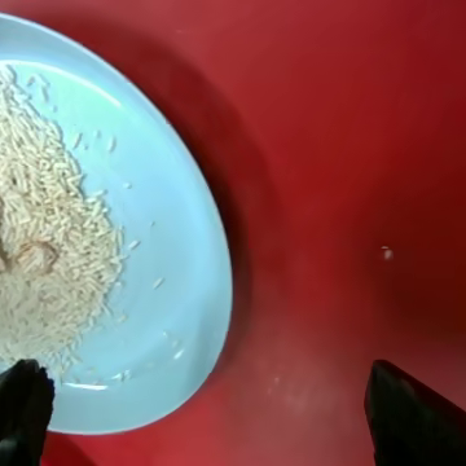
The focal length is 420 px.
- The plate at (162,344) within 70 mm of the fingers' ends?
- No
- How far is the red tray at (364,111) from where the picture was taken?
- Roughly 135 mm
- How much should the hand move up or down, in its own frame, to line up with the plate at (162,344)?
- Down: 56 mm
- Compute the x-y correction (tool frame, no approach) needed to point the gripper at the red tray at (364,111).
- Right: 51 mm and up: 48 mm
